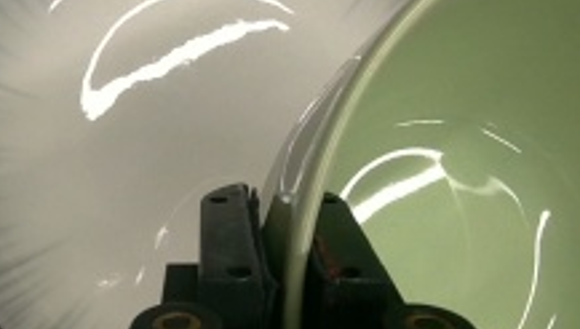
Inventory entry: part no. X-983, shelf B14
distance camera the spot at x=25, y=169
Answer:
roughly 20.5 cm
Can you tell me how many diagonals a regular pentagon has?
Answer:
A regular pentagon has five diagonals.
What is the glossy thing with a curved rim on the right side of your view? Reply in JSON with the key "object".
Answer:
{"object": "green dish"}
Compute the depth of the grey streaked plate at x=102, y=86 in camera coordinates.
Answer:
roughly 22.8 cm
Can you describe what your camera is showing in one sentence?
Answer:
Two dark gripper fingers are at the rim of a shiny green dish, with a glossy grey-white surface behind it.
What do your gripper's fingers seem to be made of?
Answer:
They seem to be made of black plastic.
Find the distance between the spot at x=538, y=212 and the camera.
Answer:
roughly 20.4 cm
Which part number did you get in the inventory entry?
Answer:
X-983
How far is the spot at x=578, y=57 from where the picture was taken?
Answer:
roughly 18.0 cm
